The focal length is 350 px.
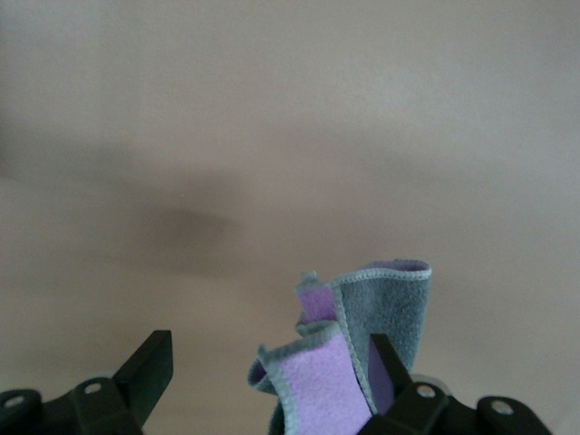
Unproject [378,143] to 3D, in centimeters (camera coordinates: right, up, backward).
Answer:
(10.1, 9.2, -41.4)

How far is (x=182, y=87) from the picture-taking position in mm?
352

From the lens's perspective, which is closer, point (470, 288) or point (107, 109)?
point (107, 109)

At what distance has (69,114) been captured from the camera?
0.34 m

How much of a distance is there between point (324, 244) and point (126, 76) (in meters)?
0.29

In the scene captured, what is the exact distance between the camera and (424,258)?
19.08 inches

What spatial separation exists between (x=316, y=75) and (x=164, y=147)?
17.8 centimetres

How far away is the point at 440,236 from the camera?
477 millimetres

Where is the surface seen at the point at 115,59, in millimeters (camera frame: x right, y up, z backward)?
(-169, 154, -332)

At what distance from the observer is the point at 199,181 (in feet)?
1.29

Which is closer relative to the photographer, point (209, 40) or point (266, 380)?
point (266, 380)

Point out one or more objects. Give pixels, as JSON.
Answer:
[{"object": "towel", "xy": [362, 344]}]

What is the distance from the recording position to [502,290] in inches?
21.04

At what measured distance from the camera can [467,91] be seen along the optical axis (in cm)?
40.8

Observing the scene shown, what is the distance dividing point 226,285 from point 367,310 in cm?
28.6

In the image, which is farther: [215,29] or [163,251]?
[163,251]

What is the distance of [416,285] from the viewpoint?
0.19 m

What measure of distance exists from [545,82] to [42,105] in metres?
0.56
